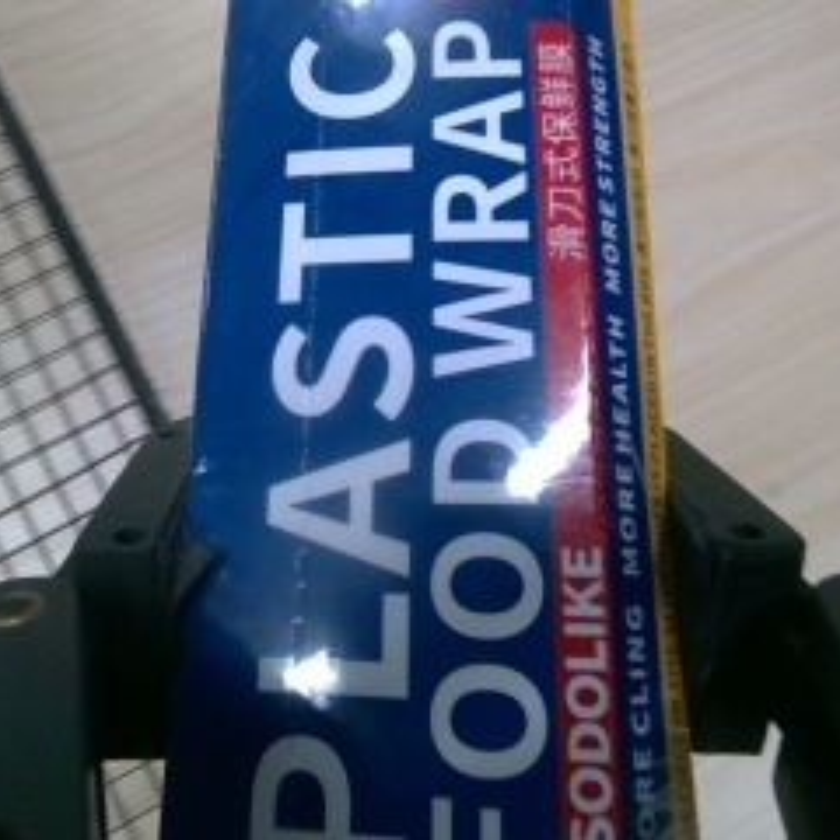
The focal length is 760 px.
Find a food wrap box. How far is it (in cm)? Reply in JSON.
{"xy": [432, 691], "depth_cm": 7.2}
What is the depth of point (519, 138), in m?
0.09
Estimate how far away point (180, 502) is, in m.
0.08
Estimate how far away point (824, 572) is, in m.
0.26
